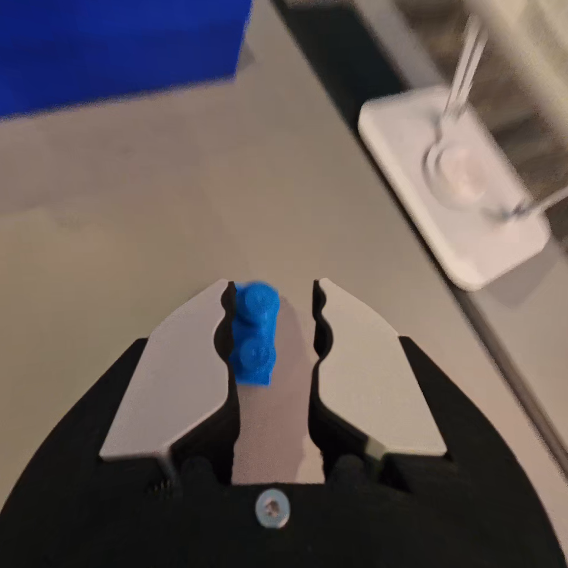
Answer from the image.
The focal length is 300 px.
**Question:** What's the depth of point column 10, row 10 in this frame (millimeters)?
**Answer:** 179 millimeters

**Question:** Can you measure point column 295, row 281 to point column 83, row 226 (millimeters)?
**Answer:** 168 millimeters

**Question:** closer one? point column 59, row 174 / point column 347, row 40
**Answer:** point column 59, row 174

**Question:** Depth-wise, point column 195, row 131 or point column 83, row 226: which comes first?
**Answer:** point column 83, row 226

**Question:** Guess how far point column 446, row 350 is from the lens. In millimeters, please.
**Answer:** 273 millimeters

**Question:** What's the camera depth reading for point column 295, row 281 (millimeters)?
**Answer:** 256 millimeters

